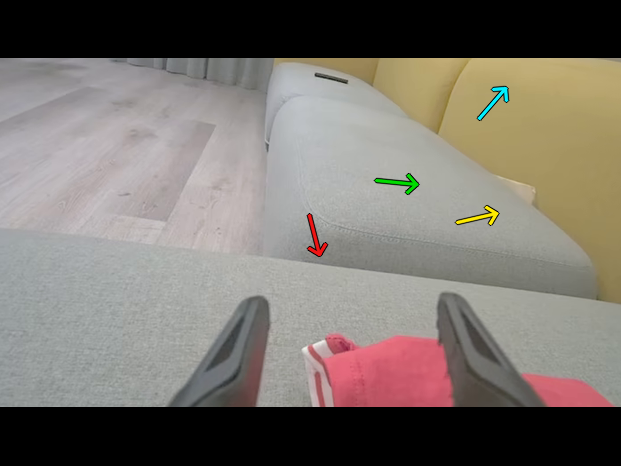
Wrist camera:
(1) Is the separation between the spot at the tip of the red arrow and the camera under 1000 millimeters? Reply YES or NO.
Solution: YES
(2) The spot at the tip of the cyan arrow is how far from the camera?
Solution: 1242 millimeters
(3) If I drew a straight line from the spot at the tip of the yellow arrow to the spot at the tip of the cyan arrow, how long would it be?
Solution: 657 millimeters
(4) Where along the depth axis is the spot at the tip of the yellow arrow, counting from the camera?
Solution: 761 millimeters
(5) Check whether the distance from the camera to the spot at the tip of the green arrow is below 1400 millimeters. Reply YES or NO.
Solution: YES
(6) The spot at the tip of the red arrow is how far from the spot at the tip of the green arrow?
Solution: 265 millimeters
